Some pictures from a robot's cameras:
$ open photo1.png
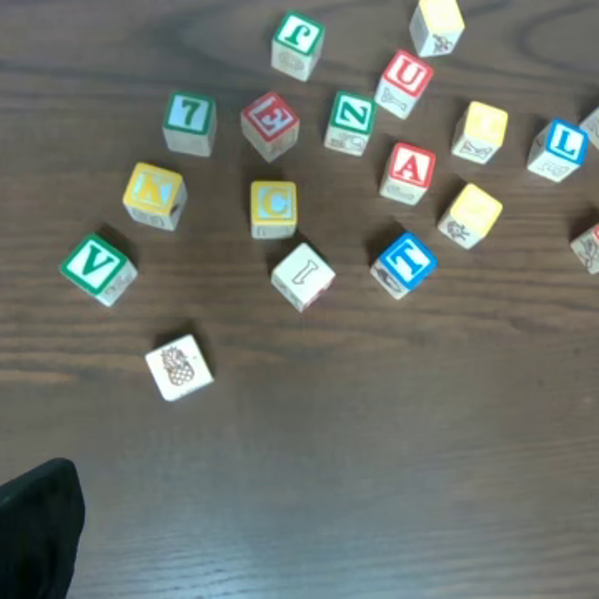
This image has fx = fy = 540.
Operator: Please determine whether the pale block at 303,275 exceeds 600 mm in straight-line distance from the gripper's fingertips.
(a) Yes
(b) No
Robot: b
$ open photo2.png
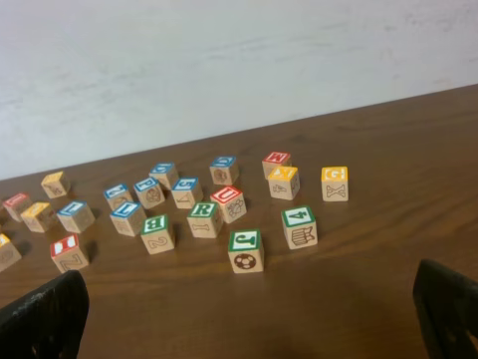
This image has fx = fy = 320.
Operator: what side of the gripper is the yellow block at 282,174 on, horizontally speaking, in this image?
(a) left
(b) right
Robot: b
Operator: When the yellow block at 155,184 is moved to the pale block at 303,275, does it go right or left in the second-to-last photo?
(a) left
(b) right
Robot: b
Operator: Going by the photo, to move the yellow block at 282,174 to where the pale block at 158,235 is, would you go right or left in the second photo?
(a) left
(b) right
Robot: a
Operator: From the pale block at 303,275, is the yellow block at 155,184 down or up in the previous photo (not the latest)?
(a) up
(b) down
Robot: a
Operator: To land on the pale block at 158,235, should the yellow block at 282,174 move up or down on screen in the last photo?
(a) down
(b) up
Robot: a
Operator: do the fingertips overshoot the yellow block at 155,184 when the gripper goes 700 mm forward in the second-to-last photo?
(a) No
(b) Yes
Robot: b
